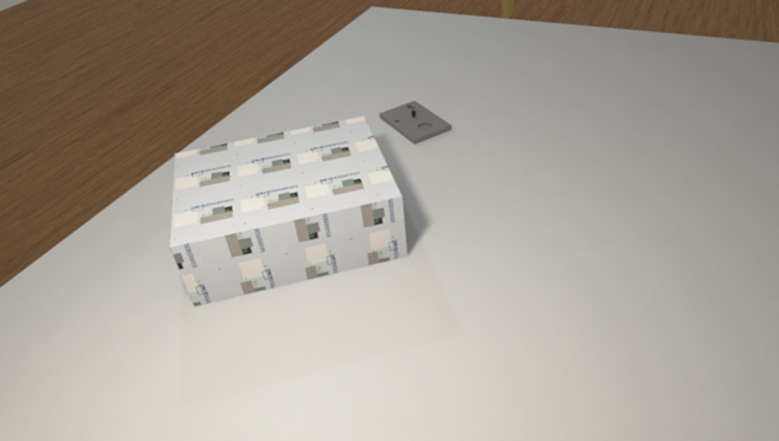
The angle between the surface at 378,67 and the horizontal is 0 degrees.
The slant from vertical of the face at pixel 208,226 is 90 degrees.
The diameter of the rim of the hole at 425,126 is 0.9 inches.
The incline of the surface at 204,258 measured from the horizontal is 90 degrees.
